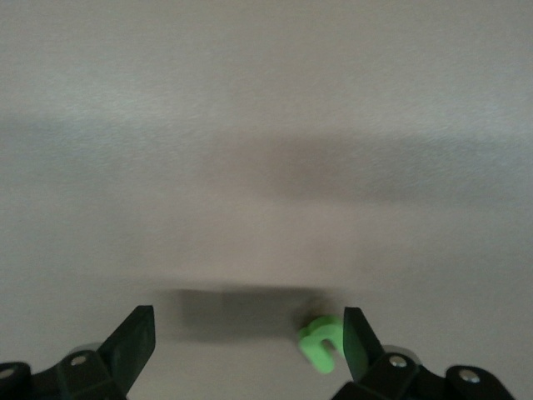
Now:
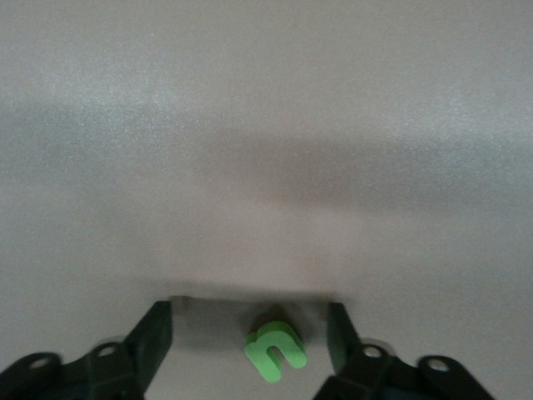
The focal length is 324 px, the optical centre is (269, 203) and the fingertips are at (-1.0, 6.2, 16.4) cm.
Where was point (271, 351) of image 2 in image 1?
[324, 344]
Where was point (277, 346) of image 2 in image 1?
[330, 339]
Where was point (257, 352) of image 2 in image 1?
[311, 345]
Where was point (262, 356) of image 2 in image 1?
[316, 349]
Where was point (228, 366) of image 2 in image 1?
[281, 360]
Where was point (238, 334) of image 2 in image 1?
[290, 329]
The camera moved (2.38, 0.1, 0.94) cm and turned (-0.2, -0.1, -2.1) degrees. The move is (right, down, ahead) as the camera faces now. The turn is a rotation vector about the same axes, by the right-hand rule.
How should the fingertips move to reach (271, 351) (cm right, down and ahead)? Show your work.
Match in image 1: (324, 344)
Lens distortion: small
Corrected for the turn = (324, 344) rotated by (0.2, 0.1, 2.1) degrees = (319, 345)
Disparity in x = 319 - 271 = 48 px
Pixels from centre = 319 - 269 = 50 px
Depth = (focal length × move right - pixels from centre × move ahead) / disparity = (324 × 2.38 - 50 × 0.94) / 48 = (771.12 - 47) / 48 = 724.12 / 48 = 15.1 cm
Right of the camera = (x - centre x) × depth / focal length = (271 - 269) × 15.1 / 324 = 0.1 cm
Down from the camera = (y - centre y) × depth / focal length = (351 - 203) × 15.1 / 324 = 6.9 cm
From the fingertips = (right, down, depth) - fingertips = (0.1, 6.9, 15.1) - (-1.0, 6.2, 16.4) = (1.1, 0.7, -1.3) cm
Between the fingers? yes
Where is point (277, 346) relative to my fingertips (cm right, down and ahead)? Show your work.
Match in image 1: (330, 339)
Lens distortion: small
Corrected for the turn = (330, 339) rotated by (0.2, 0.1, 2.1) degrees = (325, 340)
Disparity in x = 325 - 277 = 48 px
Pixels from centre = 325 - 269 = 56 px
Depth = (focal length × move right - pixels from centre × move ahead) / disparity = (324 × 2.38 - 56 × 0.94) / 48 = (771.12 - 52.64) / 48 = 718.48 / 48 = 15.0 cm
Right of the camera = (x - centre x) × depth / focal length = (277 - 269) × 15.0 / 324 = 0.4 cm
Down from the camera = (y - centre y) × depth / focal length = (346 - 203) × 15.0 / 324 = 6.6 cm
From the fingertips = (right, down, depth) - fingertips = (0.4, 6.6, 15.0) - (-1.0, 6.2, 16.4) = (1.4, 0.4, -1.4) cm
Between the fingers? yes
